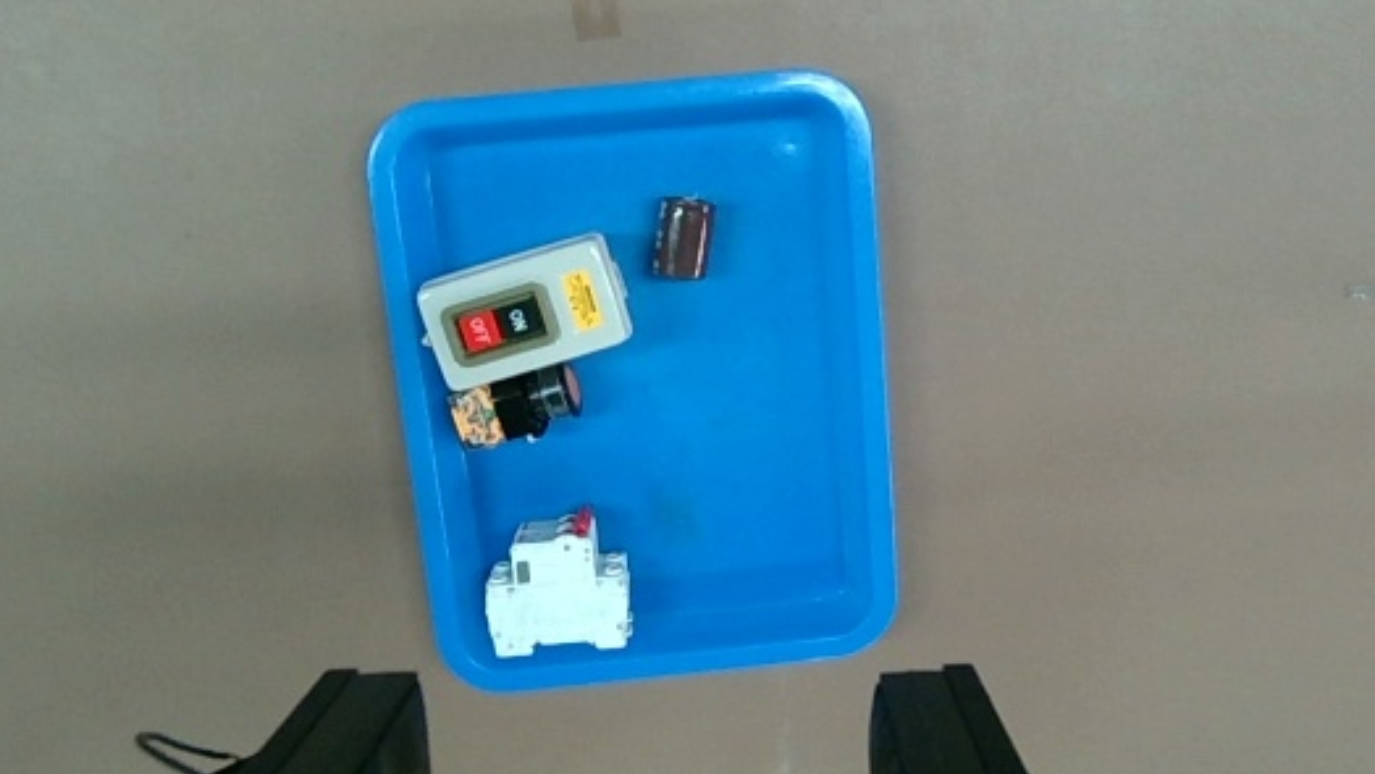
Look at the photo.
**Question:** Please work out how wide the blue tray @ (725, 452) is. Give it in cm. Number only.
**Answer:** 26.2

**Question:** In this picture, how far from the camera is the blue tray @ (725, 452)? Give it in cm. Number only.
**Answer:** 59.4

